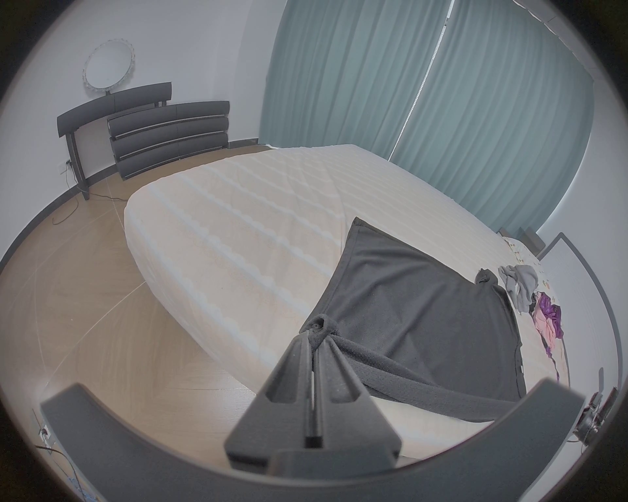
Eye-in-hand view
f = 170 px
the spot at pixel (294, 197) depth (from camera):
39.4 cm
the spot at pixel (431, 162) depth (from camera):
119.3 cm
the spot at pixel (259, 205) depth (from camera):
34.0 cm
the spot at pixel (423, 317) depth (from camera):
24.4 cm
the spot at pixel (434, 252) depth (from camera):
39.9 cm
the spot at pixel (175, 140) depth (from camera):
112.6 cm
